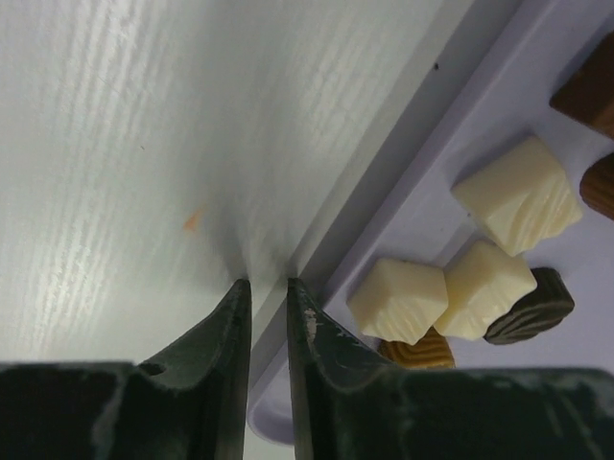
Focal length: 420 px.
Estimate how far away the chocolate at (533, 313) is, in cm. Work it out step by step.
Actual size ≈ 2.8 cm
Edge pixels: (513, 342), (560, 278)
Size in the image = sqrt((560 - 513)^2 + (342 - 278)^2) = 79 px
Depth = focal length * actual size / size in the image = 420 * 2.8 / 79 = 14.9 cm
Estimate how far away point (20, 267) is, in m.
0.13
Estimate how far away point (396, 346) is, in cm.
15.3
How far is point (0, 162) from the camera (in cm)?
10.9
